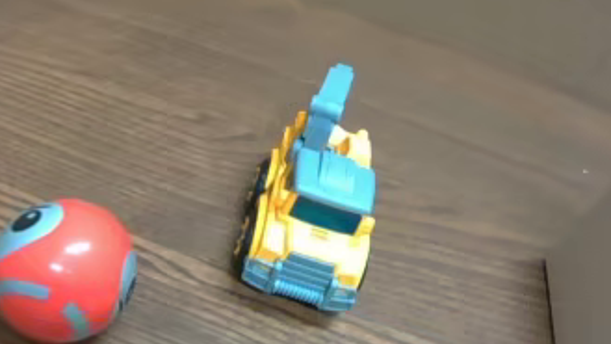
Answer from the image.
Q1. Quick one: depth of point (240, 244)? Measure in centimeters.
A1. 30.7

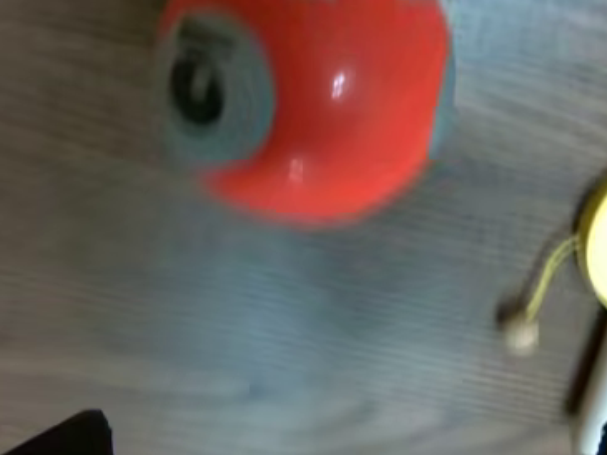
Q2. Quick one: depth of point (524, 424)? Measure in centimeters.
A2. 18.2

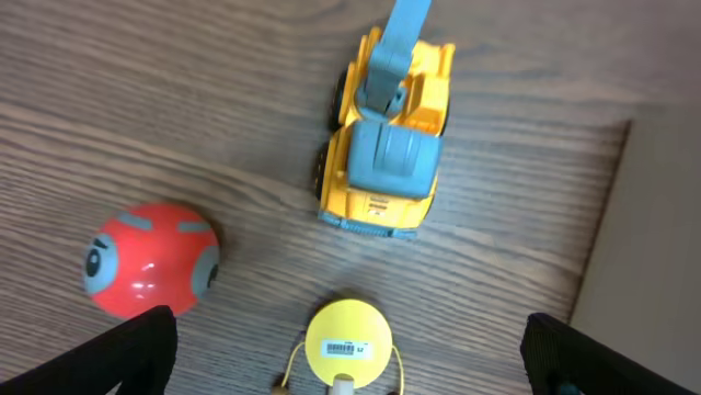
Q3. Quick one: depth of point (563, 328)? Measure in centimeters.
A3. 8.1

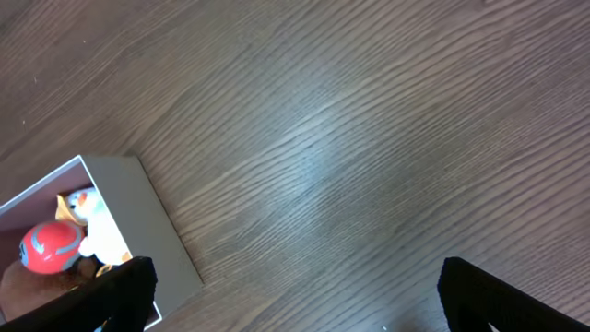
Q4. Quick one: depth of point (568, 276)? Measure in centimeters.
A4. 31.7

